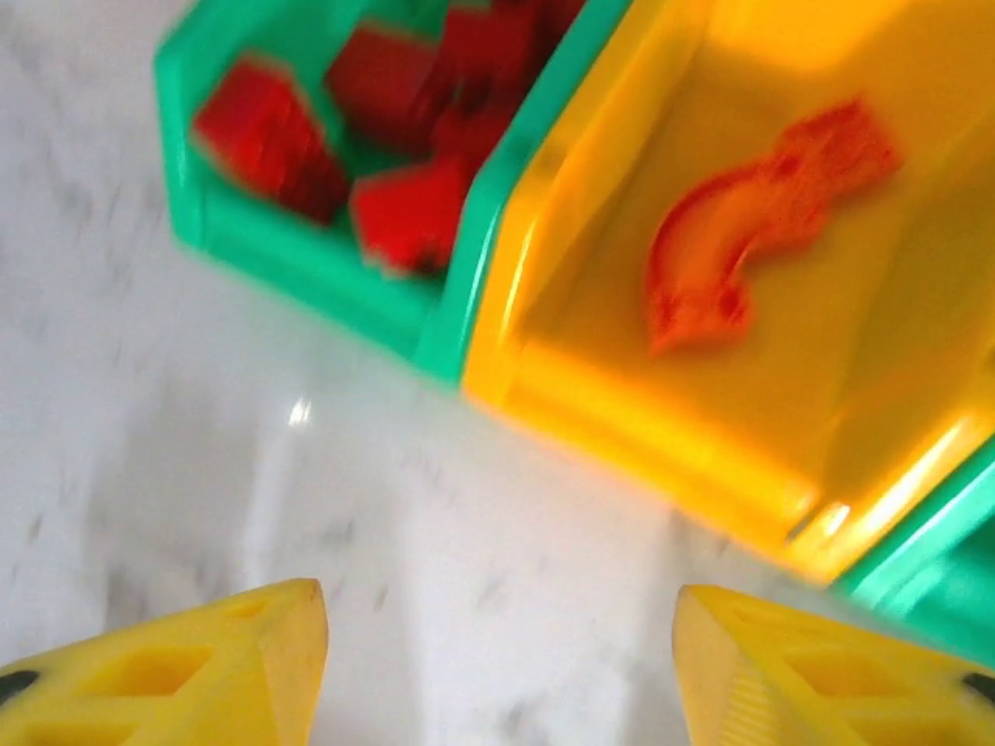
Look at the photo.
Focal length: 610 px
Which answer, right or left, is the mistaken side of the gripper where the orange arch at (762, 218) sits in the camera view? -> left
Which direction, right or left, do you sweep the orange arch at (762, 218) to get it farther from the gripper, as the camera sees it? -> right
